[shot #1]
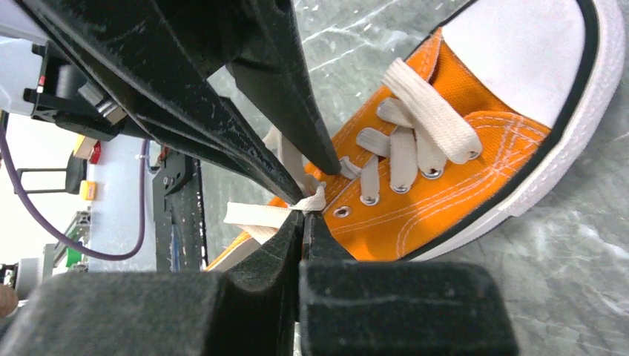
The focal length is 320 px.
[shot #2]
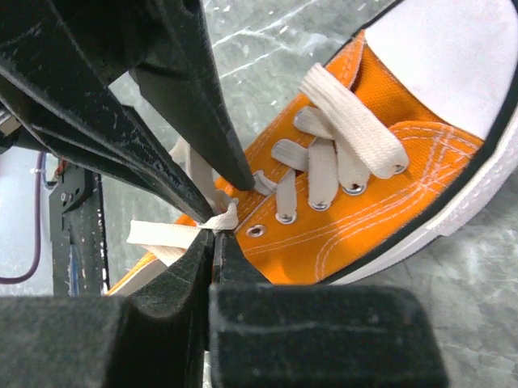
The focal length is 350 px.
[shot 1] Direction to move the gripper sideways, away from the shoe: left.
